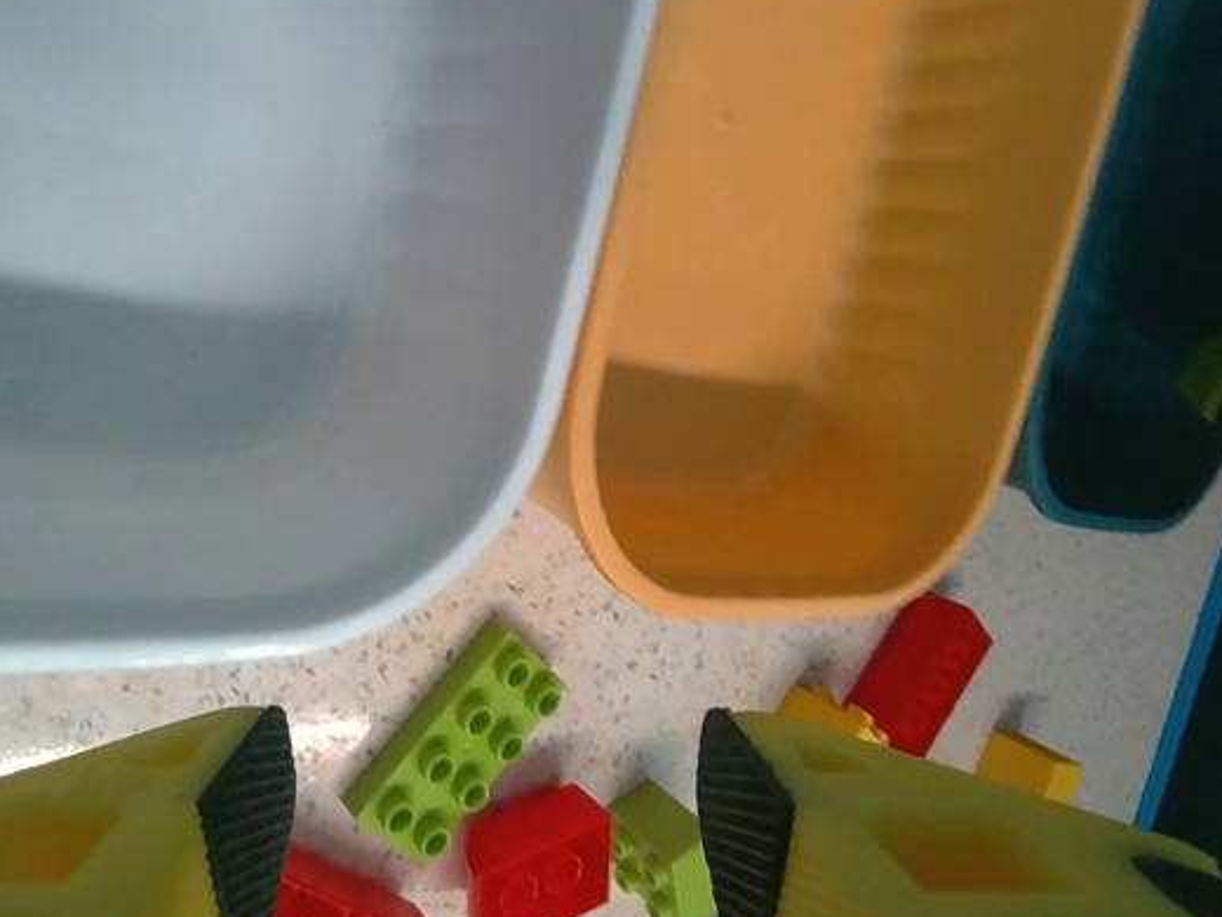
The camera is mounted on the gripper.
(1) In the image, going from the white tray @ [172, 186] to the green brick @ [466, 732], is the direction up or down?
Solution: Down.
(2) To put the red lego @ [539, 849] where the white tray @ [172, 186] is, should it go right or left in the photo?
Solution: Left.
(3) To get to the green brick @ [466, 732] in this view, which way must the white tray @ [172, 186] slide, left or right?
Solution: Right.
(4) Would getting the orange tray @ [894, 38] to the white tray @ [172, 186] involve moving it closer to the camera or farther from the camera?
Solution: Closer.
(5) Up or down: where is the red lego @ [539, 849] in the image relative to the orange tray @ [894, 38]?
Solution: Down.
